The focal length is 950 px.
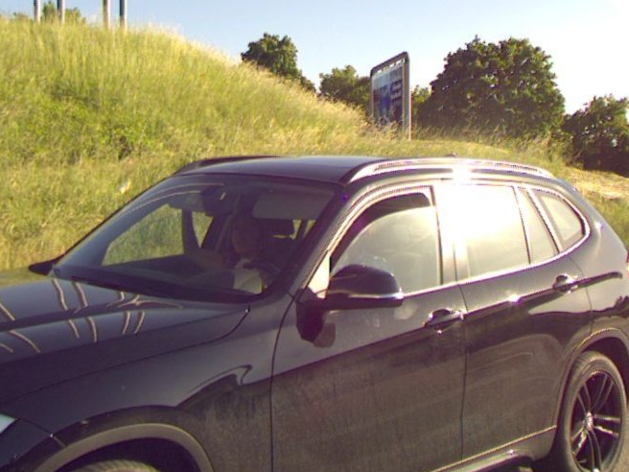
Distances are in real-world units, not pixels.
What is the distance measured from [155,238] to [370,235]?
3.21 ft

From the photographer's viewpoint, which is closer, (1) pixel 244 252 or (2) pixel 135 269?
(2) pixel 135 269

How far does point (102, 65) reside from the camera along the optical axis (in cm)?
2698

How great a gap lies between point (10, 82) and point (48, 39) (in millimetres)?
5611

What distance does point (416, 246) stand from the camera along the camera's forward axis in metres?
4.42

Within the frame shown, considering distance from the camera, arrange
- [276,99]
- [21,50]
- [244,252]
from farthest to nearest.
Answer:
[276,99] > [21,50] > [244,252]

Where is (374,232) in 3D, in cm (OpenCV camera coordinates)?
(22, -2, 369)

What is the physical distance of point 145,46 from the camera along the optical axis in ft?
97.3

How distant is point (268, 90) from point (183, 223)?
2761 centimetres

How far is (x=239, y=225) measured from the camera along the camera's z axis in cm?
504

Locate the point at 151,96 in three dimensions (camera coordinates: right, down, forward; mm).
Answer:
(-4515, -3682, 25517)

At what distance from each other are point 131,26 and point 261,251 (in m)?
28.3

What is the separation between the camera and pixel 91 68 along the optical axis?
2645 centimetres

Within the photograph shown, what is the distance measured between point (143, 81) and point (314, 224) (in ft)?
74.1

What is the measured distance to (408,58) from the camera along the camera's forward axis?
56933 mm

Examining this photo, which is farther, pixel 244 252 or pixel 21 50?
pixel 21 50

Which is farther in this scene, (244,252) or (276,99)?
(276,99)

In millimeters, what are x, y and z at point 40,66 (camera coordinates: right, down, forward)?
(-7613, -4505, 25453)

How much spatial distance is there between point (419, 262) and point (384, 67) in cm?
5929

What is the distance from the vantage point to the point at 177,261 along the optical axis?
404cm

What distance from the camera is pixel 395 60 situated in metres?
59.6

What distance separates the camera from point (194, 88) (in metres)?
27.5

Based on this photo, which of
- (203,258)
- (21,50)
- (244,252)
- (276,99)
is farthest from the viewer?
(276,99)
